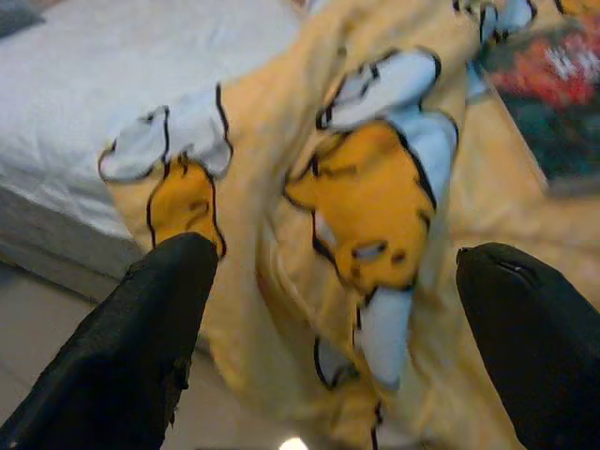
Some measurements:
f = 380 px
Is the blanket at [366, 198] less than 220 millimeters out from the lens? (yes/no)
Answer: No
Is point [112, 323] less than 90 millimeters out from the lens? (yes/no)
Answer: Yes
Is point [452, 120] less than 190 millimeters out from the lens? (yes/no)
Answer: No
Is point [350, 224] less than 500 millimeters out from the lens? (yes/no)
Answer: Yes
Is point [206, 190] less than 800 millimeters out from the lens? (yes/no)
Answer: Yes
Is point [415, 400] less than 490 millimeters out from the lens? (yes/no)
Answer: Yes
